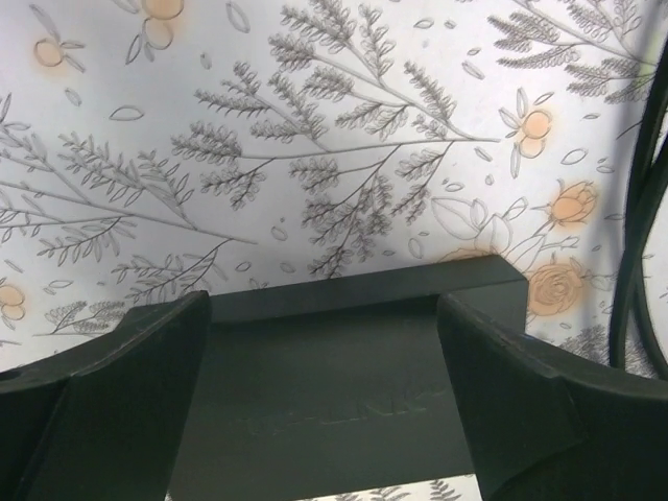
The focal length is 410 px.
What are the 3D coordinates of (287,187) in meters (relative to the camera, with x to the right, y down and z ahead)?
(-0.015, -0.026, 0.157)

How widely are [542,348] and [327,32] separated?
117mm

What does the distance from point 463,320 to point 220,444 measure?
4.57 inches

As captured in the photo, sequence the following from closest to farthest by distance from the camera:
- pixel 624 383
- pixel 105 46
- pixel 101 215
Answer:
1. pixel 624 383
2. pixel 105 46
3. pixel 101 215

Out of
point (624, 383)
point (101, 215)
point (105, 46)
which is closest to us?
point (624, 383)

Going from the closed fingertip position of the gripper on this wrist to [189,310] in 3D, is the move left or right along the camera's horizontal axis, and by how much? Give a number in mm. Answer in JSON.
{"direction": "left", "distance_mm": 42}

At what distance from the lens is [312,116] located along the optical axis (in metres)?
0.15

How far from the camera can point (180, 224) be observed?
0.16m

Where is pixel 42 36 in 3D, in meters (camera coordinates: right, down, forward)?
(-0.093, -0.072, 0.133)

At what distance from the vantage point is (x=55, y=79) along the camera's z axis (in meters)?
0.14

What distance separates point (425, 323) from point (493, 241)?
4.7 cm

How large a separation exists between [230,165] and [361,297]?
7.0cm

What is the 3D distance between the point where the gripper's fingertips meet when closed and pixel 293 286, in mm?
25

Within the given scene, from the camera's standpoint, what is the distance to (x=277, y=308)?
0.16 meters

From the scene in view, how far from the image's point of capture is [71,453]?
0.07 meters

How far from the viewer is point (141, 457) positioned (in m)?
0.10

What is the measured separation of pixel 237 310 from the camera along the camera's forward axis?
0.16 metres

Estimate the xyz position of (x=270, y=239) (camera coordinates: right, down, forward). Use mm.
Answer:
(-22, -6, 165)

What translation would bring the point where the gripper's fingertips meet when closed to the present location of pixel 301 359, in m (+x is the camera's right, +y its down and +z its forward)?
(-0.008, 0.023, 0.009)

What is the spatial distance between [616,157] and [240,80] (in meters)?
0.15

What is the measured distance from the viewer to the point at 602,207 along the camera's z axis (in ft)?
0.55

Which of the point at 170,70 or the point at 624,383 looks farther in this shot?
the point at 170,70

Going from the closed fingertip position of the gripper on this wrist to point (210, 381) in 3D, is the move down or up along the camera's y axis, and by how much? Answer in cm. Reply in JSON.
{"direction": "down", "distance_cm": 3.2}

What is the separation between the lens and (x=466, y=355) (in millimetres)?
120

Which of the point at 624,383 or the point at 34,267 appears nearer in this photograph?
the point at 624,383

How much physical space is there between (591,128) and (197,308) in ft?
0.53
